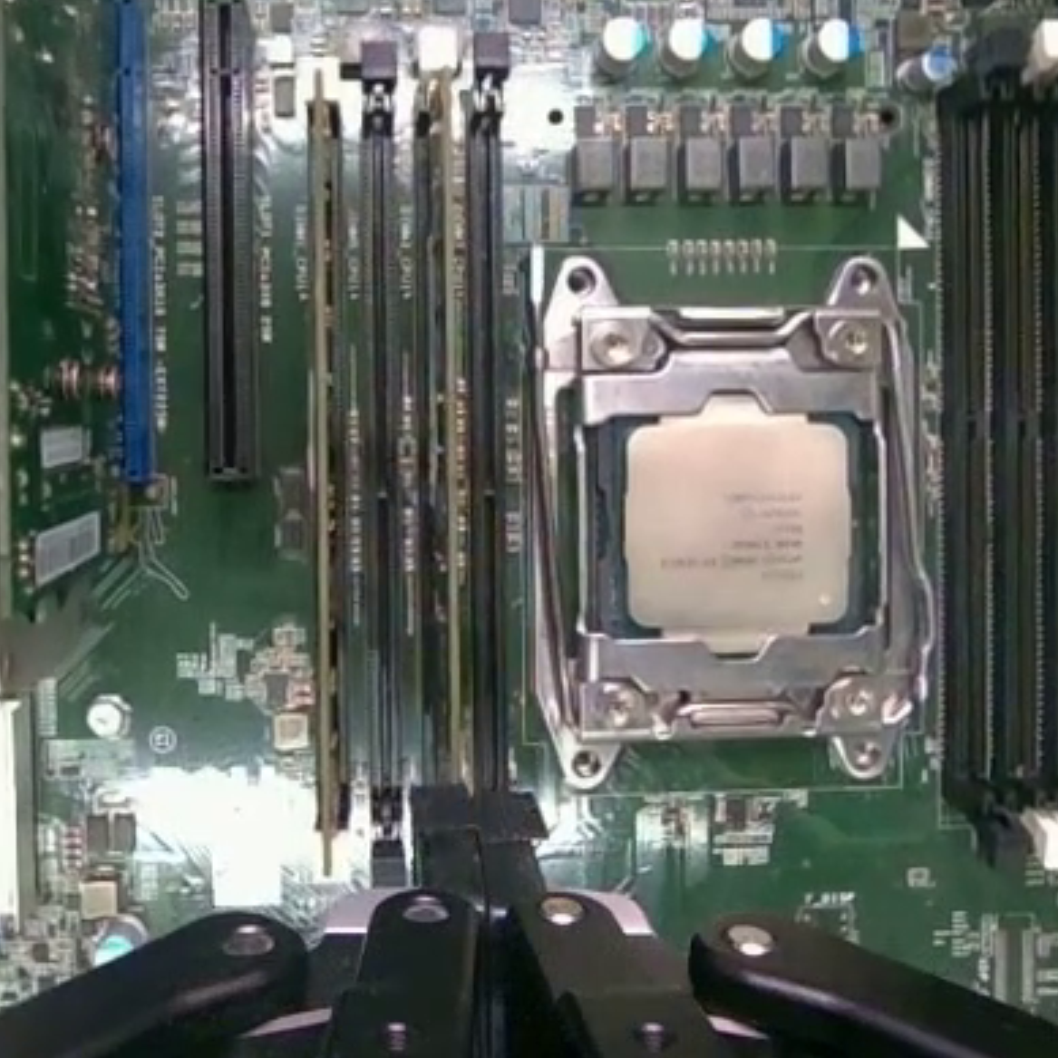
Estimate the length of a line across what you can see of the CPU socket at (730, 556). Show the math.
Physical span ≈ 8.3 cm
Opposite edges: (723, 308), (736, 735)
Apparent span = √((736 − 723)² + (735 − 308)²) = 427 px
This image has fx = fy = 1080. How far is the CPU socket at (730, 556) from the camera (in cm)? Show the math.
Depth = focal length × physical span ÷ apparent span = 1080 × 8.3 ÷ 427 = 21.0 cm
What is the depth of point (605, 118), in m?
0.210
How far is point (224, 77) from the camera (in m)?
0.201
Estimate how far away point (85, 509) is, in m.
0.173
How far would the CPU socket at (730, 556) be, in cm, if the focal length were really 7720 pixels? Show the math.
Depth = focal length × physical span ÷ apparent span = 7720 × 8.3 ÷ 427 = 150.1 cm
